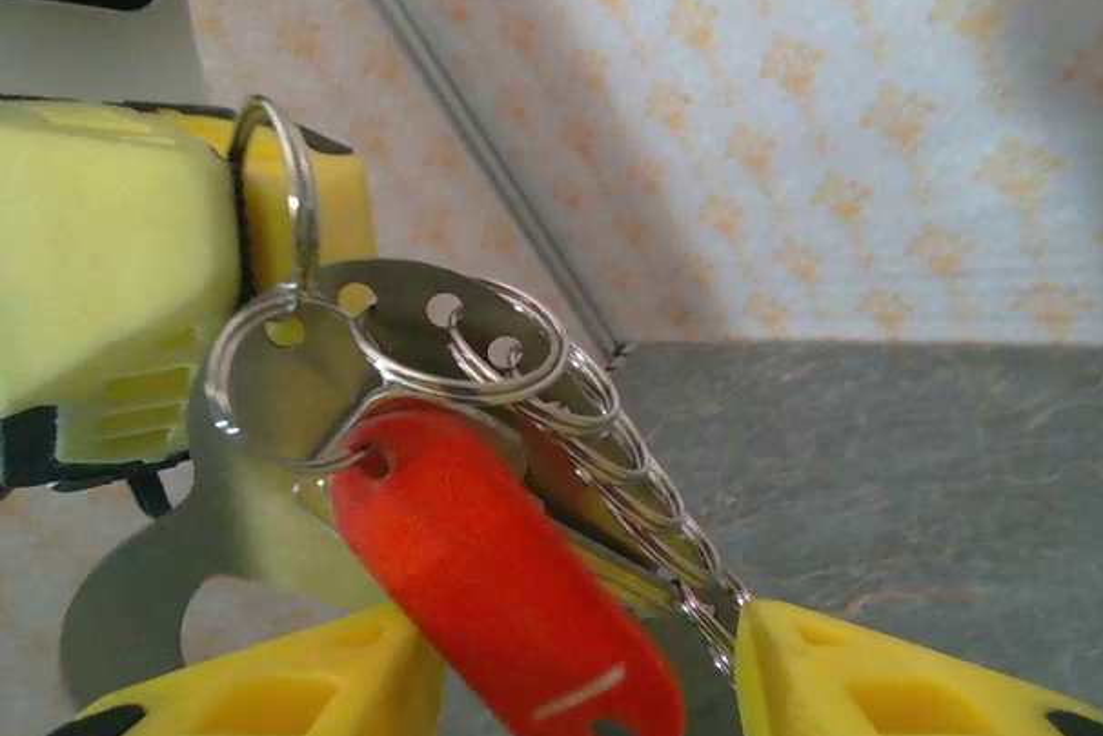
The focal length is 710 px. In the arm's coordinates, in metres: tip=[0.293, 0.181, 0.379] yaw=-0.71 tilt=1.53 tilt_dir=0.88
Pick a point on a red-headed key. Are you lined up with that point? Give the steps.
Red-headed key: at (492, 598)
Where the gripper would land if lowered vertically: (592, 631)
Gap right in the picture ≈ 0.002 m
Gap up in the picture ≈ -0.014 m (measured in the arm's xy plane; from this camera angle, the point appears above the landing spot)
Picture right, in the arm's axes = (cos(yaw), sin(yaw)) = (cos(-0.71), sin(-0.71)) = (0.758, -0.652)
Picture up, in the arm's axes = (-sin(yaw), cos(yaw)) = (0.652, 0.758)
Move = gap right * picture right + gap up * picture up = 0.002 * (0.758, -0.652) + (-0.014) * (0.652, 0.758) = (-0.008, -0.012) m
New position = tip + move = (0.293, 0.181) + (-0.008, -0.012) = (0.285, 0.169) m
Distance to move = sqrt((-0.008)^2 + (-0.012)^2) = 0.014 m
Lined up (within 0.02 m)? 0.014 < 0.02, so yes
